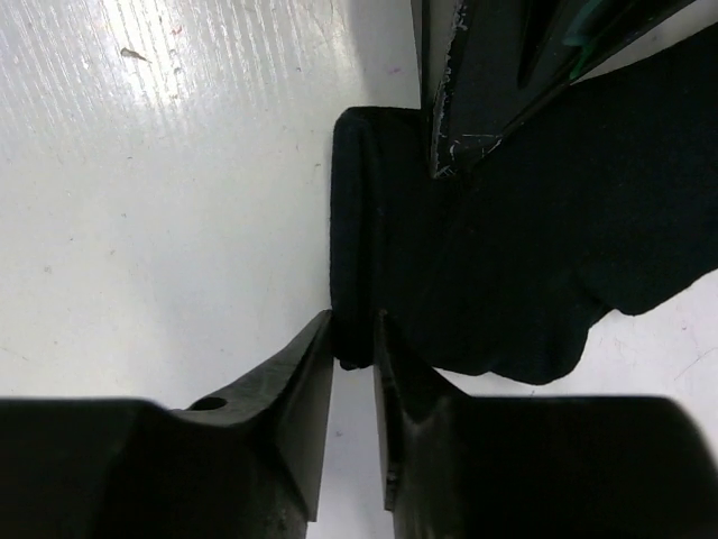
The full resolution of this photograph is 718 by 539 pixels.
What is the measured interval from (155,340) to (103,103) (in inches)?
3.09

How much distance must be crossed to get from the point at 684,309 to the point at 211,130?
193 mm

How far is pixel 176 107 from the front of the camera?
0.441 ft

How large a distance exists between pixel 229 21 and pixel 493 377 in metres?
0.155

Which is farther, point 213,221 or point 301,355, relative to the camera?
point 213,221

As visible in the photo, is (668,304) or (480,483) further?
(668,304)

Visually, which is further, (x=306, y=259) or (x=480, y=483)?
(x=306, y=259)

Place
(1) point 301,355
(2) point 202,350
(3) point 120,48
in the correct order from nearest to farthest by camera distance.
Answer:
1. (1) point 301,355
2. (3) point 120,48
3. (2) point 202,350

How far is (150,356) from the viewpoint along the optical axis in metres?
0.155

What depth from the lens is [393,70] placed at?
0.140 metres

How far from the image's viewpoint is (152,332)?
0.153 m

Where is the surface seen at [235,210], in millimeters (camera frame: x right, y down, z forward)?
(-44, -19, 145)

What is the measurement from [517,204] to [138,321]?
13.7cm

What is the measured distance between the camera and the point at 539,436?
0.105ft

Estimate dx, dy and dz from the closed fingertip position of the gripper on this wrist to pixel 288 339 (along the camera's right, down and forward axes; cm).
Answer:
(-2.3, 0.8, 1.1)

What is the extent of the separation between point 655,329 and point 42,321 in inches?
9.08

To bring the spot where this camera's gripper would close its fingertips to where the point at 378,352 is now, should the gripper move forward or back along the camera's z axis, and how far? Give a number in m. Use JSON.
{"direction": "back", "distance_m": 0.019}

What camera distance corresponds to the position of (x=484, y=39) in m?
0.099

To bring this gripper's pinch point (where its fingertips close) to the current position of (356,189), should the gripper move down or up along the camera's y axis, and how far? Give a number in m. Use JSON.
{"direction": "up", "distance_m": 0.044}

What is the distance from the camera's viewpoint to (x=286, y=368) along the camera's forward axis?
0.096 m

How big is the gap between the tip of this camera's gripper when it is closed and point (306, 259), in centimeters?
2.7

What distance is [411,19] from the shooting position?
13.6cm

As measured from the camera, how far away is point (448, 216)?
15.2 centimetres

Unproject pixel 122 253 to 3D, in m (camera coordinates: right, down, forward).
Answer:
(-0.081, -0.005, 0.144)

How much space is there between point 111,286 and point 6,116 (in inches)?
2.29

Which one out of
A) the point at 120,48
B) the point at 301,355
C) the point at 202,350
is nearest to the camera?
the point at 301,355

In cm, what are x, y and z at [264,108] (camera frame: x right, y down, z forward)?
(-3.3, -5.0, 13.8)
